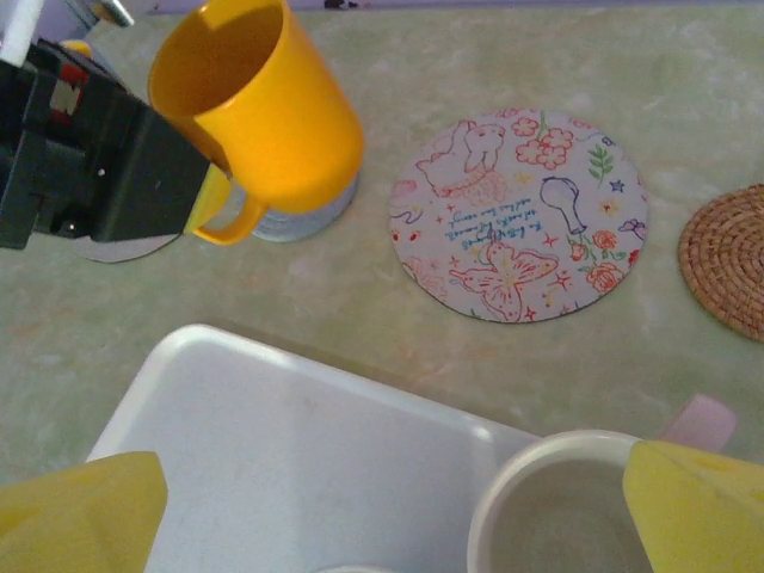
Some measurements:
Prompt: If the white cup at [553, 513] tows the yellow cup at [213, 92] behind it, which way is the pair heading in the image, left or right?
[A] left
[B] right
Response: [B] right

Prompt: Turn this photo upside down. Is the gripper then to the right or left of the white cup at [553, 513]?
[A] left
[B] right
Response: [B] right

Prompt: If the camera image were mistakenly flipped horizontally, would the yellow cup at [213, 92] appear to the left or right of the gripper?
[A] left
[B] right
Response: [B] right

